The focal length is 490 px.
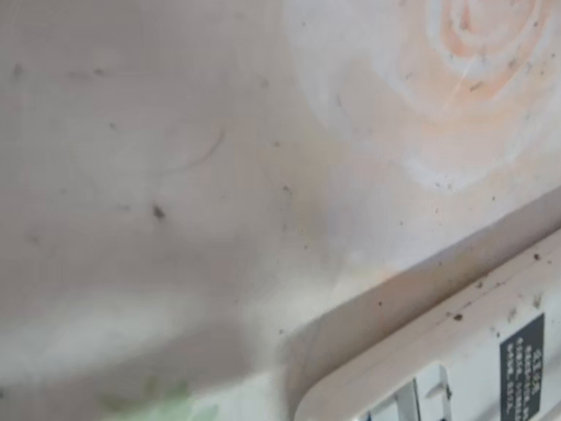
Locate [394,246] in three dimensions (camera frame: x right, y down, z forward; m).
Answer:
(0.027, 0.008, 0.115)

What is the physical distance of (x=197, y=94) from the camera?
87mm

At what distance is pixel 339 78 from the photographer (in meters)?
0.095

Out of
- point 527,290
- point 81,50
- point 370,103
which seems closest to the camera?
point 81,50

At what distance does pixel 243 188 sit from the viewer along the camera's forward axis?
95 mm

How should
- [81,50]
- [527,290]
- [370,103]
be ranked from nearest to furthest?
[81,50], [370,103], [527,290]

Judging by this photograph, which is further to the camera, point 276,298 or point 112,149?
point 276,298

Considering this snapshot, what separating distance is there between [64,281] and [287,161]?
40mm

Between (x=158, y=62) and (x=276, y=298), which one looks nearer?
(x=158, y=62)

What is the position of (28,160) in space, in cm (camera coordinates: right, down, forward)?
(-3.4, -0.7, 8.2)

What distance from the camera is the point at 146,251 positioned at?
3.65 inches

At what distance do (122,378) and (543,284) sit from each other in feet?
0.329

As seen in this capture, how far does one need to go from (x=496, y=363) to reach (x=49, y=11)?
11.4 cm

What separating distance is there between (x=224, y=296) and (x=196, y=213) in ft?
0.058

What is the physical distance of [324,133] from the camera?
3.85 inches

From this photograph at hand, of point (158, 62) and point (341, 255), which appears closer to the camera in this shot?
point (158, 62)

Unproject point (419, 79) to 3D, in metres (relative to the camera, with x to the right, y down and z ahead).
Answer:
(0.030, -0.026, 0.102)

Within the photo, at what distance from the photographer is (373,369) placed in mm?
113

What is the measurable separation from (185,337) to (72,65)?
0.048 meters

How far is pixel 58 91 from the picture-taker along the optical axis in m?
0.080

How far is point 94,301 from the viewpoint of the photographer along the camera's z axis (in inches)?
3.64

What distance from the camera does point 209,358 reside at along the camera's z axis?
0.344 ft

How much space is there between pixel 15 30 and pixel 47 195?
2.2 cm
